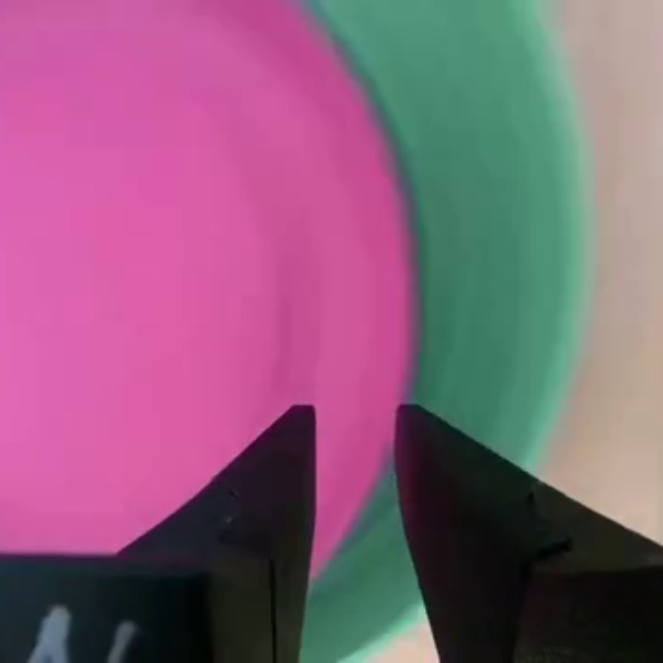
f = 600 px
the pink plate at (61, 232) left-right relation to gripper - left
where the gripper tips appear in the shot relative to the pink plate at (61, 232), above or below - below
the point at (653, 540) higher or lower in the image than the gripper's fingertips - lower
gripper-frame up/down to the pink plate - up by 25 millimeters
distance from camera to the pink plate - 174 millimeters
